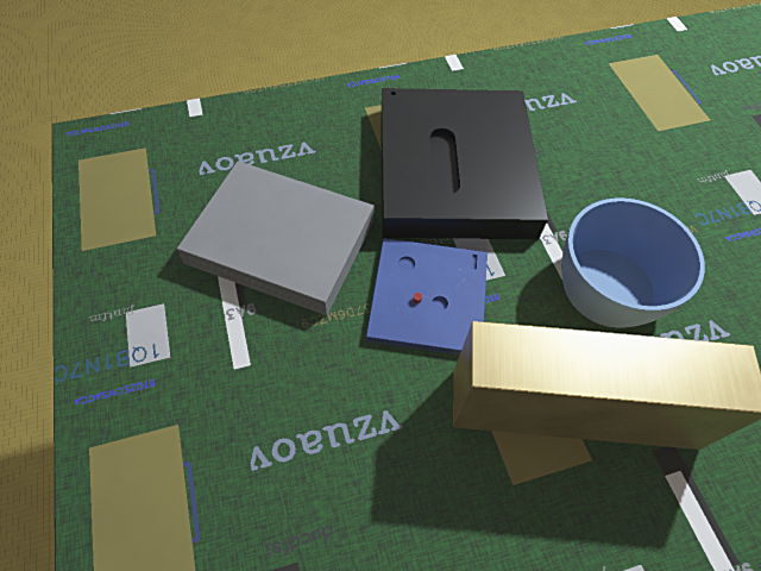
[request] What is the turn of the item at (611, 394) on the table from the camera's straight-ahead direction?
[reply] 88 degrees
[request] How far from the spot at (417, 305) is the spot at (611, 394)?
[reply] 227 mm
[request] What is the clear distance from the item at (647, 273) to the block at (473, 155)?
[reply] 30 mm
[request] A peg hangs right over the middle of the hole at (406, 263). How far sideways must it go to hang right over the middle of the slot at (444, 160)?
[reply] 142 mm
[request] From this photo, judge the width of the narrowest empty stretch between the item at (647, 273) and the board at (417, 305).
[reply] 82 mm
